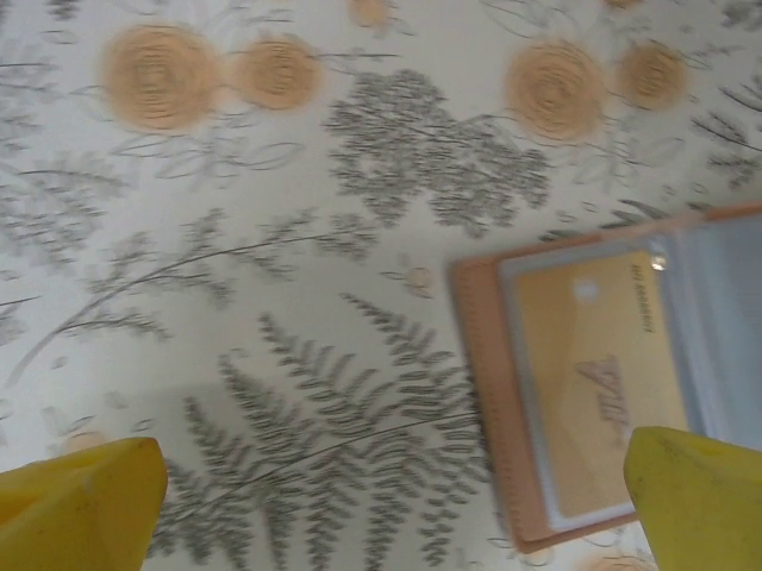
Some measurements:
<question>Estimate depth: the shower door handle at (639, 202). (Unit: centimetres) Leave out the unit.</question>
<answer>not in frame</answer>
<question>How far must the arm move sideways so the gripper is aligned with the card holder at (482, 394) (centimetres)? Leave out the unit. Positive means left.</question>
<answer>-3.2</answer>
